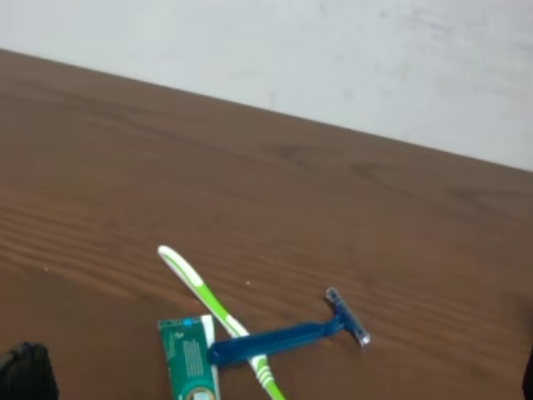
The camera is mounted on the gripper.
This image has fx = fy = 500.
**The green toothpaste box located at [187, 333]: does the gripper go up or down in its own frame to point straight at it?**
down

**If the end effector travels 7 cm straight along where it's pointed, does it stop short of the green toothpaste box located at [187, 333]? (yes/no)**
yes

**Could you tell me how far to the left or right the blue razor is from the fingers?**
left: 2.6 cm

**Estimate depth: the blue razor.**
28.4 cm

